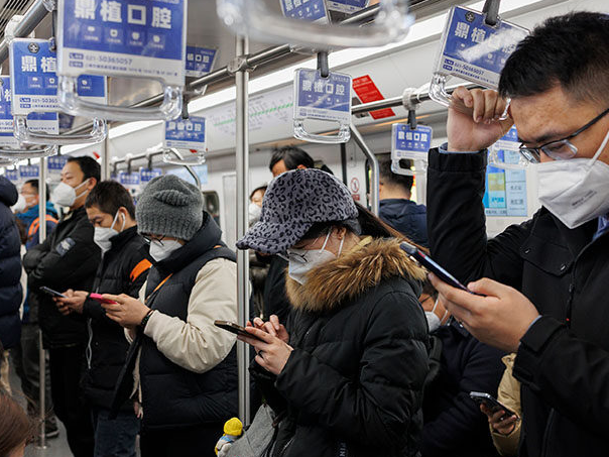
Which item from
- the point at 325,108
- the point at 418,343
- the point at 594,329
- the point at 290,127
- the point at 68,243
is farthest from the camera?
the point at 290,127

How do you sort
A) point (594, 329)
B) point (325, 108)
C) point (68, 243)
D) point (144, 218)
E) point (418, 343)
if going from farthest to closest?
point (68, 243)
point (144, 218)
point (325, 108)
point (418, 343)
point (594, 329)

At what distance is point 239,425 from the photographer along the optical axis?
6.94 feet

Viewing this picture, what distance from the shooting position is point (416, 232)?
158 inches

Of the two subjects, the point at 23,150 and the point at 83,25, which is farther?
the point at 23,150

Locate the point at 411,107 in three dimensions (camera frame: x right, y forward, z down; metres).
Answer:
(0.50, 2.74, -0.57)

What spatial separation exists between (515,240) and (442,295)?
44 cm

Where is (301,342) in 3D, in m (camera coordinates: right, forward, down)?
(-0.01, 1.81, 0.35)

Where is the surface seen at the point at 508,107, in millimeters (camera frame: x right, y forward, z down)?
(519, 1484, -307)

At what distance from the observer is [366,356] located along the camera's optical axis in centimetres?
165

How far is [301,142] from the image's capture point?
5727mm

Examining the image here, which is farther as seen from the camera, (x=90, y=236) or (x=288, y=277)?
(x=90, y=236)

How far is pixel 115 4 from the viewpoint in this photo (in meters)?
1.21

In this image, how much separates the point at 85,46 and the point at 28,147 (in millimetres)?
1546

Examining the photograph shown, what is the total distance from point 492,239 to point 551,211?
326 millimetres

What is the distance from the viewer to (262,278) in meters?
3.59

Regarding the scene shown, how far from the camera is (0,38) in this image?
3.50m

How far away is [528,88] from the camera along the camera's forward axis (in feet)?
3.96

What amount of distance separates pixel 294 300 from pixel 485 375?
33.6 inches

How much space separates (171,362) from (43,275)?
5.16 feet

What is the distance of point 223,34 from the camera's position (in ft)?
9.21

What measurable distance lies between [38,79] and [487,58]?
1332mm

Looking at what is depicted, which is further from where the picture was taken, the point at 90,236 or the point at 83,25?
the point at 90,236
